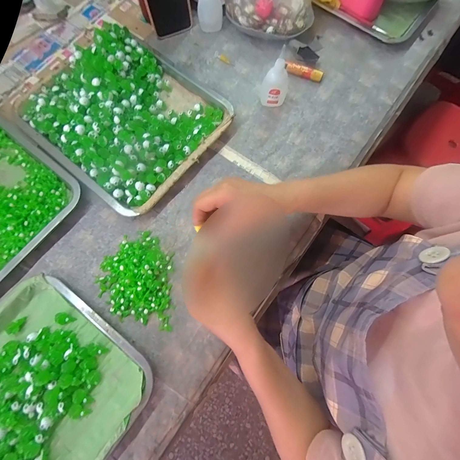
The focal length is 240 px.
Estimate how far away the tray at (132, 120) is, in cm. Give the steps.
Endpoints: (53, 58), (183, 175)
Real size ≈ 29.1 cm
Size in pixels = √((183 − 53)² + (175 − 58)²) = 175 px
Depth = focal length × real size ÷ size in pixels = 240 × 29.1 ÷ 175 = 39.9 cm
